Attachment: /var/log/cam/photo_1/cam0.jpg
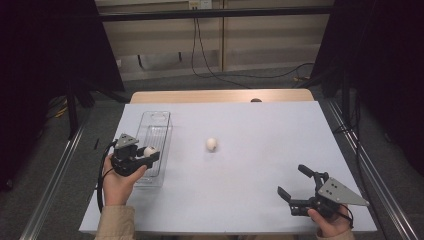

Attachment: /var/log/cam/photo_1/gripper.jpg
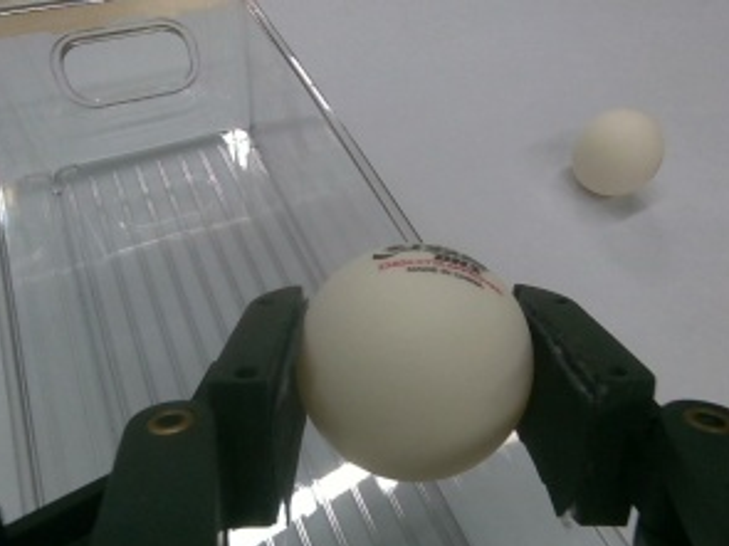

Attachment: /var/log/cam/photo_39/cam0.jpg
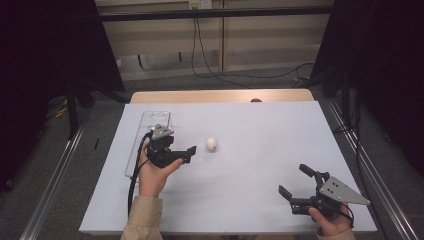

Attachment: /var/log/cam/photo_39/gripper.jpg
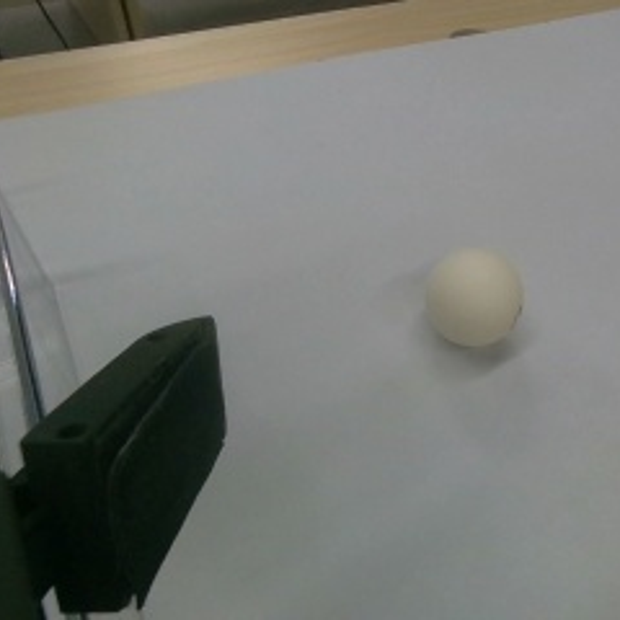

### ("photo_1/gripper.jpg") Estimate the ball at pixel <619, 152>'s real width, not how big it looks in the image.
1.5 in

